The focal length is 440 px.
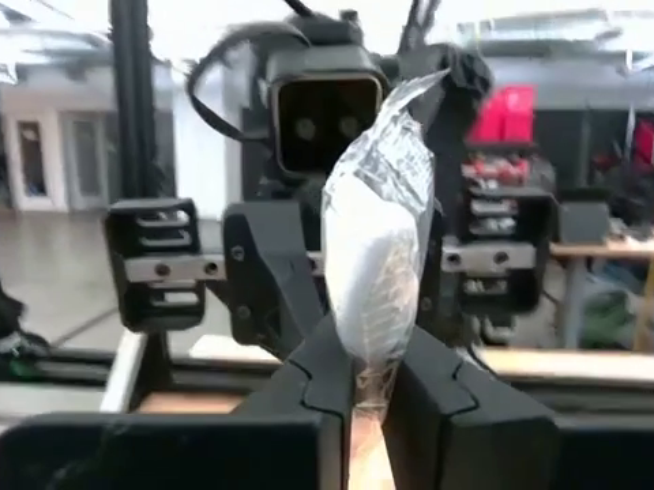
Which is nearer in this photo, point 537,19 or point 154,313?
point 154,313

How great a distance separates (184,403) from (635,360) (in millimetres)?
649

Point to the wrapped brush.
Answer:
(376, 366)

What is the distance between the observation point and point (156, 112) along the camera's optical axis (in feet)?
1.692

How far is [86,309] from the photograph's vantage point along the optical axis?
3.090 m

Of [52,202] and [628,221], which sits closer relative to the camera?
[628,221]

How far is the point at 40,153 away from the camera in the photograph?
4738 millimetres

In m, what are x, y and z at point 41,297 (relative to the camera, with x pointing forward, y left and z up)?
(3.268, 2.168, -0.398)

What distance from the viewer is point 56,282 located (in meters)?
3.595

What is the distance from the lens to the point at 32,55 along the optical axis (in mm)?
4507

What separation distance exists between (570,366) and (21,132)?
18.570ft

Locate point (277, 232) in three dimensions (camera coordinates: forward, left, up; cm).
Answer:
(15.6, 1.8, 0.5)

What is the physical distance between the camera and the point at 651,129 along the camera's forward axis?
403.9 cm

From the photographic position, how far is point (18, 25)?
169.78 inches

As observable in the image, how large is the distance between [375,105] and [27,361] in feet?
2.091

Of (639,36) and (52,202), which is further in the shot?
(52,202)

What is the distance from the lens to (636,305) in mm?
2714

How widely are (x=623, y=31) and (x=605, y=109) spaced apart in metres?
0.724
